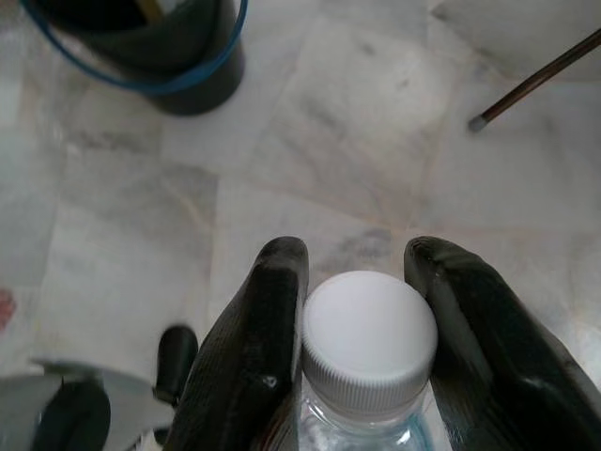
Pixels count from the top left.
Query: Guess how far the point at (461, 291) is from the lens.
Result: About 2.6 in from the camera.
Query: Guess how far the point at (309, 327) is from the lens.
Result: About 3.0 in from the camera.
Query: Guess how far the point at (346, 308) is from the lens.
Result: About 3.1 in from the camera.
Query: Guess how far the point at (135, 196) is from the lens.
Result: About 29.0 in from the camera.
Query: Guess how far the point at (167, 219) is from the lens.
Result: About 28.4 in from the camera.
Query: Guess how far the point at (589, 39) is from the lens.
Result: About 25.9 in from the camera.
